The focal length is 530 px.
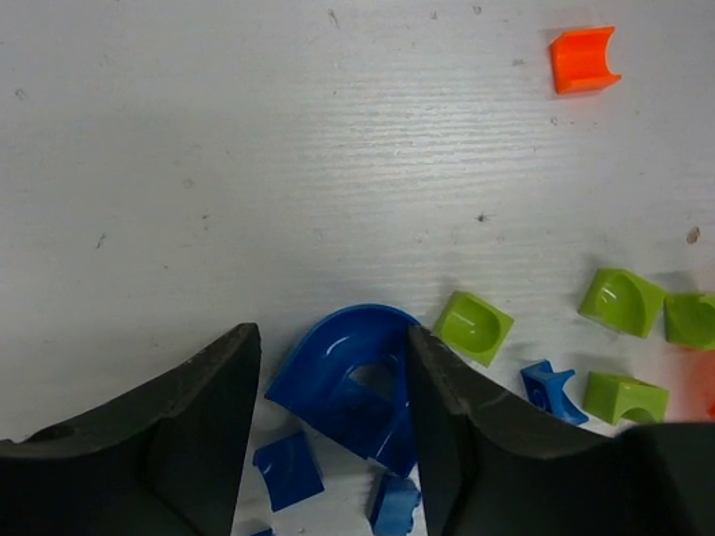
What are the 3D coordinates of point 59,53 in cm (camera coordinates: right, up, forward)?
(-8.3, 5.9, 14.7)

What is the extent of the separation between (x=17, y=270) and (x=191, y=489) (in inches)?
3.79

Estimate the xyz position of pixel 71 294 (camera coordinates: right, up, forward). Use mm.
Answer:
(-80, -7, 148)

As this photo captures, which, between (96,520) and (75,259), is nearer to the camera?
(96,520)

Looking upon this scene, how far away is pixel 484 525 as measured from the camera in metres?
0.067

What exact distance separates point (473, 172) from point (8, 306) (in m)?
0.138

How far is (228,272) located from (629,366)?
0.419 feet

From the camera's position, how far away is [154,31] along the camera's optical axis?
0.493 feet

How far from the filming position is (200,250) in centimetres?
15.2

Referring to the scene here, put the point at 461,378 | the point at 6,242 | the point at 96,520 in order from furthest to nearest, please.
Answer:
the point at 6,242
the point at 461,378
the point at 96,520

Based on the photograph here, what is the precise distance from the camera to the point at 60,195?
148 mm

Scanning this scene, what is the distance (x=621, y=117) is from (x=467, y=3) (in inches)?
2.34

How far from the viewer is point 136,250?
0.150 m

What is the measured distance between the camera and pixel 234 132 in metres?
0.153

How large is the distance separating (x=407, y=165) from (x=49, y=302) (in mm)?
109

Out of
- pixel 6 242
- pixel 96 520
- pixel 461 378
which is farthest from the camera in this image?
pixel 6 242

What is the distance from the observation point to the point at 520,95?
162 millimetres

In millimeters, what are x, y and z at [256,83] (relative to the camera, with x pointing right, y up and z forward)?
(-29, 53, 153)

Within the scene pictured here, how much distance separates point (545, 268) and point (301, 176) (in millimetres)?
79

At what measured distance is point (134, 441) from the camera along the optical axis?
0.228 feet

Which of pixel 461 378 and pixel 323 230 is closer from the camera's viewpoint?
pixel 461 378

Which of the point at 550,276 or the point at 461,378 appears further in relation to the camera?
the point at 550,276

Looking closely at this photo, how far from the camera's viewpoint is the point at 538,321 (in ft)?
0.536
